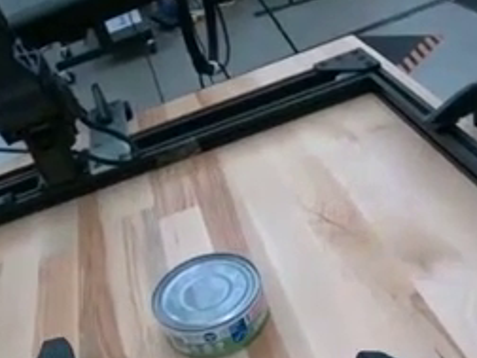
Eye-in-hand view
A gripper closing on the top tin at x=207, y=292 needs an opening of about 8.5 centimeters.
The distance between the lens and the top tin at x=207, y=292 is 46.7 centimeters.
